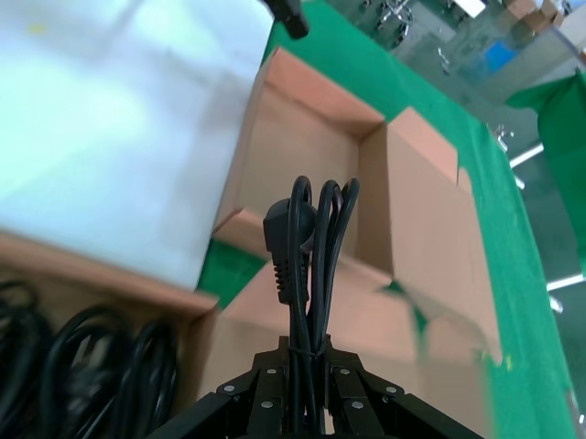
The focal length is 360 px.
How far is the spot at pixel column 153, row 399 from me, looking through this camera? No need to be exact. Spell it out. Twenty-three centimetres.
Say how much deeper the spot at pixel column 460, row 345 sits than the spot at pixel column 3, row 262. No need to be exact. Spell it out. Nine centimetres.
Would you say the spot at pixel column 537, row 389 or the spot at pixel column 463, row 377 is farther from the camera? The spot at pixel column 537, row 389.
What's the length of the vector from the spot at pixel column 47, row 223 to the spot at pixel column 537, row 389? No need to be exact. Spell it out. Sixty-one centimetres.
dist the spot at pixel column 460, row 345 to the spot at pixel column 431, row 383? No need to be exact. Spell it out. Five centimetres.
Between the spot at pixel column 153, row 399 and the spot at pixel column 463, row 377, how far is it? No need to be exact. Spell it out. Twenty-five centimetres.
From where this photo was taken, how far away is the spot at pixel column 47, row 223? No need to be exact. Spell it out. Twenty-seven centimetres.
Please report the distance between the lens and the spot at pixel column 431, row 383. No need to be exact. Spell it out. Thirty centimetres.
